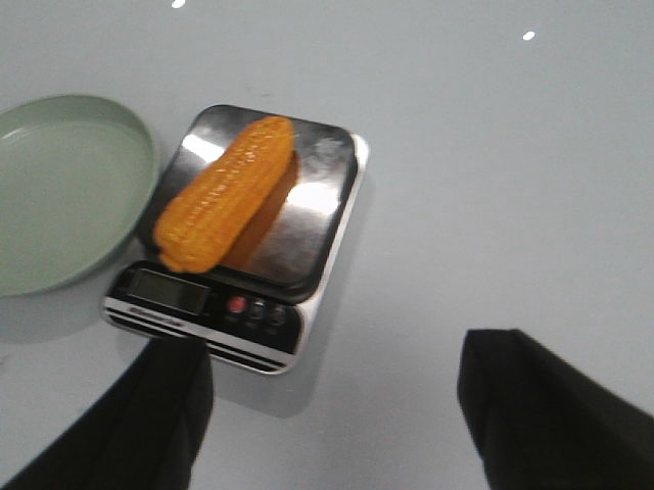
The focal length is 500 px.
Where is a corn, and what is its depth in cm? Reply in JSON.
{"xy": [200, 224], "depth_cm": 31.3}
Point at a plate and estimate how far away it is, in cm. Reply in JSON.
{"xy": [80, 155], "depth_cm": 44.3}
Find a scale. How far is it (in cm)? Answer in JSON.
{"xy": [252, 306], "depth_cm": 33.8}
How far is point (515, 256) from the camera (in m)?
0.37
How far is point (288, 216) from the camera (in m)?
0.35
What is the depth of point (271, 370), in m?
0.32
